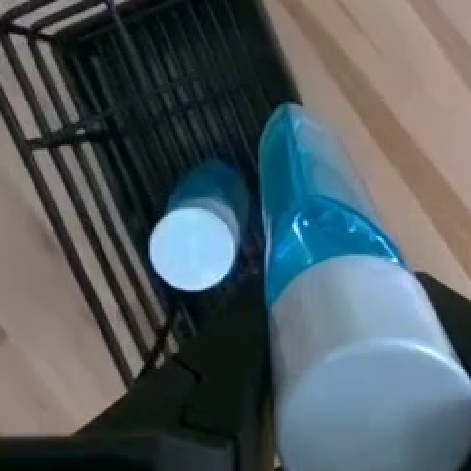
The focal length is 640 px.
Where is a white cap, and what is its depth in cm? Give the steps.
Position in the image: (377, 404)
Edge pixels: (275, 387), (468, 376)
Size in the image = √((468 - 275)² + (387 - 376)²) = 193 px
Physical size ≈ 2.1 cm
Depth = focal length · physical size / size in the image = 640 · 2.1 / 193 = 7.0 cm
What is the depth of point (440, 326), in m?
0.077
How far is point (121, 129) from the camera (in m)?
0.247
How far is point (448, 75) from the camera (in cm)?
25.9
